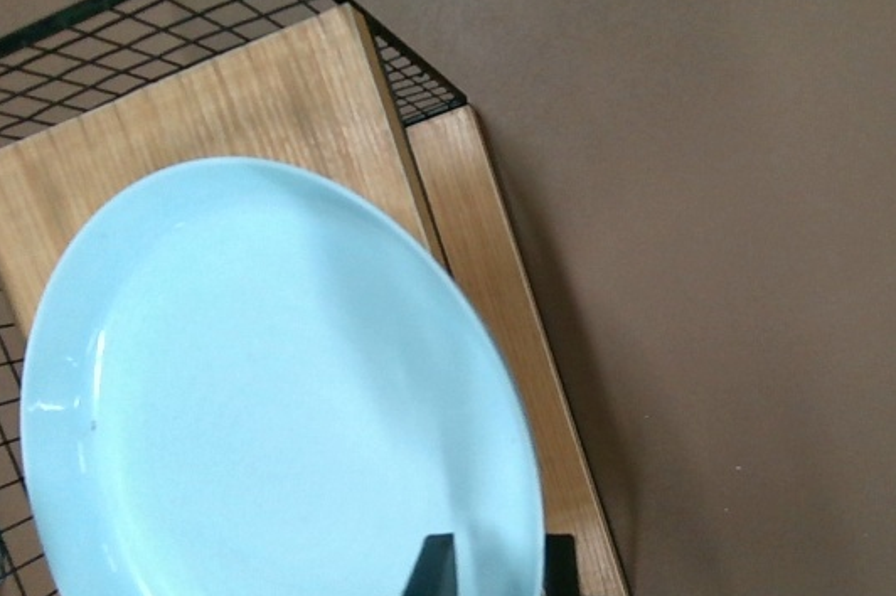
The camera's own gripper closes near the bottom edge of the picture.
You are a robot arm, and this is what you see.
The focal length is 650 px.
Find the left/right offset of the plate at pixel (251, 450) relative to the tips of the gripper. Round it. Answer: left: 8 centimetres
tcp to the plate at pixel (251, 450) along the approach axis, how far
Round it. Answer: 4 centimetres
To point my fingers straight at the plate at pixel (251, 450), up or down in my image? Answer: up
